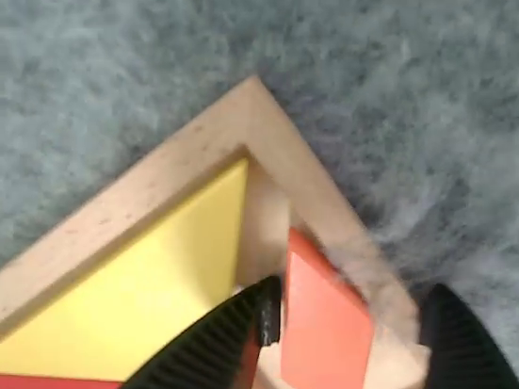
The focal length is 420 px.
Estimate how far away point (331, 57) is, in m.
0.092
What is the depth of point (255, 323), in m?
0.109
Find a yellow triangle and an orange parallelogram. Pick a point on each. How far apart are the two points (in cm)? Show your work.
Yellow triangle: pixel (141, 289), depth ≈ 10.9 cm
Orange parallelogram: pixel (325, 332), depth ≈ 11.6 cm
Offset in the image plane ≈ 4.9 cm
Depth offset = 11.6 - 10.9 = 0.7 cm
Total distance = √(offset in the image plane² + depth offset²) = √(4.9² + 0.7²) = 4.9 cm
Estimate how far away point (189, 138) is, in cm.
9.1
